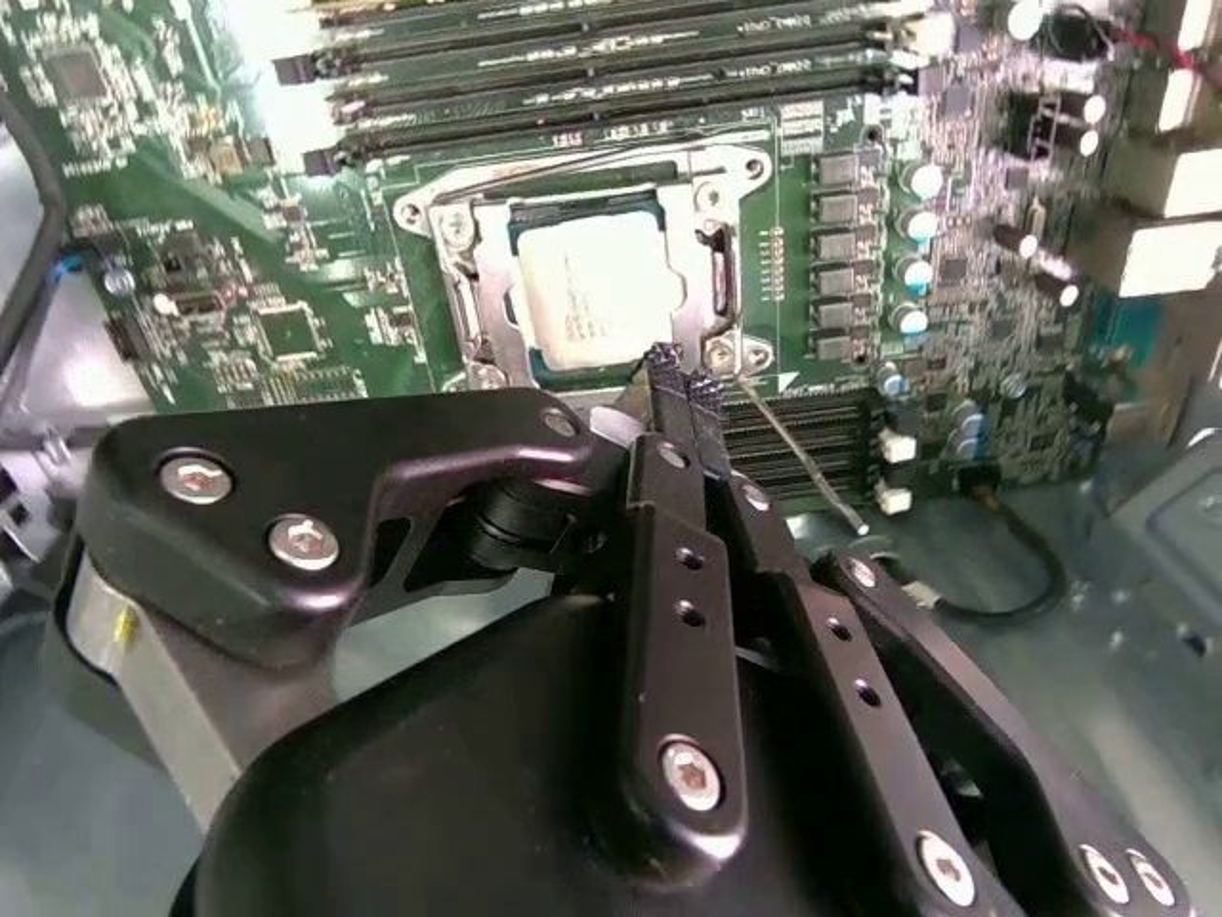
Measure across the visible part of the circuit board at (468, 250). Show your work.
Actual size: about 27.9 cm
Edges: (84, 250), (1064, 250)
Size in the image = 1064 - 84 = 980 px
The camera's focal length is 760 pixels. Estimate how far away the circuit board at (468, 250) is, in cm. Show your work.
Depth = focal length * actual size / size in the image = 760 * 27.9 / 980 = 21.6 cm
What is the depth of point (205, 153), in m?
0.198
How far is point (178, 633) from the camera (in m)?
0.069
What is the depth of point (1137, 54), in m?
0.190
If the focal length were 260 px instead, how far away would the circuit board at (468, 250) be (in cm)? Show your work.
Depth = focal length * actual size / size in the image = 260 * 27.9 / 980 = 7.4 cm
